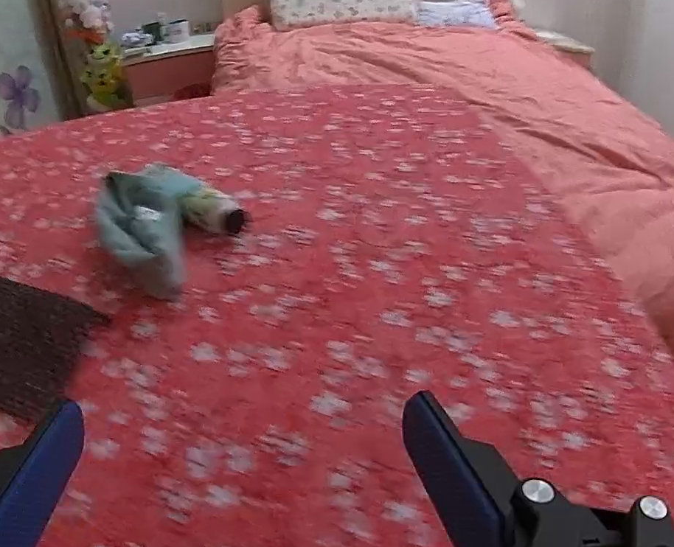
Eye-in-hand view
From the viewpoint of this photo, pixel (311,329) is 207 millimeters away.
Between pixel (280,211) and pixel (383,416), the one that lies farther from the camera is pixel (280,211).
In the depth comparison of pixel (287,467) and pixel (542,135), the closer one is pixel (287,467).
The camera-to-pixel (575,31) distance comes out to 2249 millimeters.
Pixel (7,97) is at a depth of 1334 millimeters.
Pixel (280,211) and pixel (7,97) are 1751 millimeters apart.
